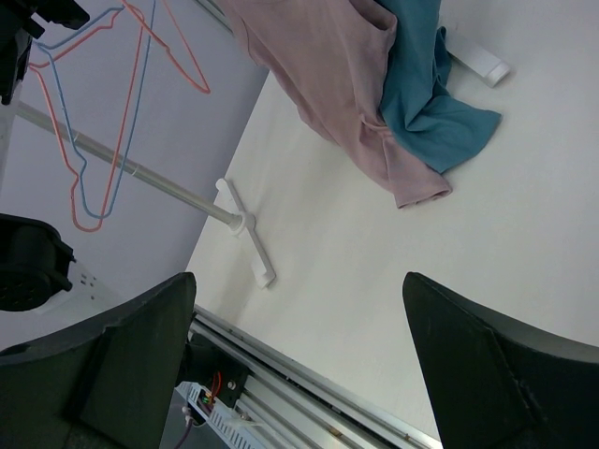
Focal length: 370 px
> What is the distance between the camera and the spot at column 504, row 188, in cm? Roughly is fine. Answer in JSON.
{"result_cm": 43}
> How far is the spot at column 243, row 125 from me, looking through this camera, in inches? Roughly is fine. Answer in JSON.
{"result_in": 40}
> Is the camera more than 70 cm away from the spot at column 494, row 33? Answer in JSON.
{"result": false}
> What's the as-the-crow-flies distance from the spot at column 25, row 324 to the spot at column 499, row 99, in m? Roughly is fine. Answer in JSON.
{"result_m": 0.95}
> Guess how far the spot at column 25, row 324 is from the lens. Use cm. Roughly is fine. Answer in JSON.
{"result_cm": 75}
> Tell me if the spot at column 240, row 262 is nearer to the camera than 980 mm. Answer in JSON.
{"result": true}
